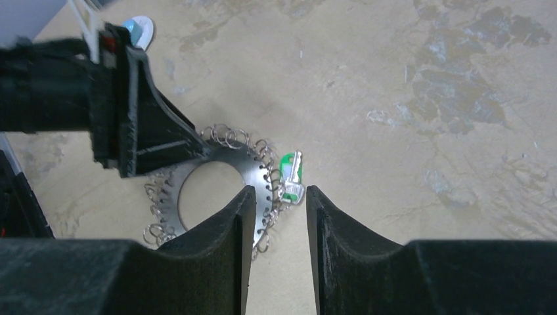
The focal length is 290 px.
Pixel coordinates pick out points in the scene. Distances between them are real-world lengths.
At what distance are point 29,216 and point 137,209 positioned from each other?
168mm

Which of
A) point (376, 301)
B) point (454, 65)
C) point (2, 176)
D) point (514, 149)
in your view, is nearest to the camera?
point (376, 301)

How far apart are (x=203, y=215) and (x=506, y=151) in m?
0.290

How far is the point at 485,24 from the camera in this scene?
270mm

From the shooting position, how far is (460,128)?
0.253m

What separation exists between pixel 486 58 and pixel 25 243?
0.333 meters

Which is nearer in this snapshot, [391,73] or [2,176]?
[391,73]

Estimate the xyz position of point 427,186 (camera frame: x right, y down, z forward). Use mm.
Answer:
(126, 22, 250)

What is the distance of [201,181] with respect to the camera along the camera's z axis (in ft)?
1.045

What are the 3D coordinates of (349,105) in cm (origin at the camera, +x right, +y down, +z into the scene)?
(6.7, -5.7, 28.9)

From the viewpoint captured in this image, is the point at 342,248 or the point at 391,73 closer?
the point at 342,248

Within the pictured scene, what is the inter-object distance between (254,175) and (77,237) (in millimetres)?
245

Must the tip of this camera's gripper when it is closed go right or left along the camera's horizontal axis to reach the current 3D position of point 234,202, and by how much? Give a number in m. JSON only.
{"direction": "left", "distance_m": 0.019}

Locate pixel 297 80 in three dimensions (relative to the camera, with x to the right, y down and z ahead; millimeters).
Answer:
(15, -90, 314)

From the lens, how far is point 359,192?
0.265 meters

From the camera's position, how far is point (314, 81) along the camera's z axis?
0.307 metres

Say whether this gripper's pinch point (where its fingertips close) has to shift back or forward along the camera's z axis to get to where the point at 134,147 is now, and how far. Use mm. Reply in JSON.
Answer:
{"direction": "forward", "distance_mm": 68}

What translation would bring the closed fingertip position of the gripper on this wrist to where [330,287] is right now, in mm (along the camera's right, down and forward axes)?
(14, 18, -75)

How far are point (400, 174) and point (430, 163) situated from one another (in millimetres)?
27

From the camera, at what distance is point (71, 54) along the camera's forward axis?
205 mm

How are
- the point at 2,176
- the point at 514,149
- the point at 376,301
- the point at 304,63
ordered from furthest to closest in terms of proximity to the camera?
1. the point at 2,176
2. the point at 304,63
3. the point at 514,149
4. the point at 376,301

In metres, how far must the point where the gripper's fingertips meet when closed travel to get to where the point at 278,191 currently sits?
0.139

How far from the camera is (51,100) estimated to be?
19.2 cm

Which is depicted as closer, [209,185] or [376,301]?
[376,301]

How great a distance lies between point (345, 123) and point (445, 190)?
4.24 inches

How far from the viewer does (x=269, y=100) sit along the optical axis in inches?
12.51

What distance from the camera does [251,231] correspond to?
12.4 centimetres
